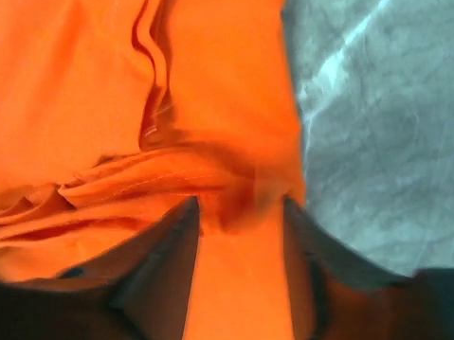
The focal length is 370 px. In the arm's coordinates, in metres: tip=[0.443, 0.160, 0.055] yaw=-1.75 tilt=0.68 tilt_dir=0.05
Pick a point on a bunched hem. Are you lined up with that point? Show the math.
Bunched hem: at (132, 183)
Spot straight below the gripper: (253, 184)
Error right in the picture: about -0.059 m
Error up in the picture: about 0.000 m
Picture right, in the arm's axes = (cos(yaw), sin(yaw)) = (cos(-1.75), sin(-1.75)) = (-0.178, -0.984)
Picture up, in the arm's axes = (-sin(yaw), cos(yaw)) = (0.984, -0.178)
Move = error right * picture right + error up * picture up = -0.059 * (-0.178, -0.984) + 0.000 * (0.984, -0.178) = (0.011, 0.058) m
Goal = tip + move = (0.443, 0.160) + (0.011, 0.058) = (0.454, 0.218) m
Distance to move = sqrt(0.011^2 + 0.058^2) = 0.059 m
Lined up (within 0.02 m)? 0.059 >= 0.02, so no
